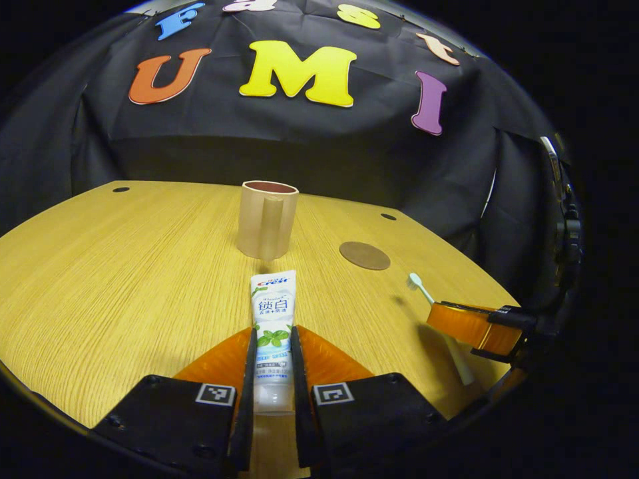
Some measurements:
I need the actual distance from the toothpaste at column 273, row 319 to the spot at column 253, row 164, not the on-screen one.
497mm.
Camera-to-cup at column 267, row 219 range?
204mm.
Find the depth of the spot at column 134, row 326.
104mm.
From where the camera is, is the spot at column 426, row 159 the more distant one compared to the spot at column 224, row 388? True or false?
True.
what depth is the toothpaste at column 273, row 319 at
142mm.
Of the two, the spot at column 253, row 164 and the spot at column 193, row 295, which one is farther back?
The spot at column 253, row 164.
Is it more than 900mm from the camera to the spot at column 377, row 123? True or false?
False.
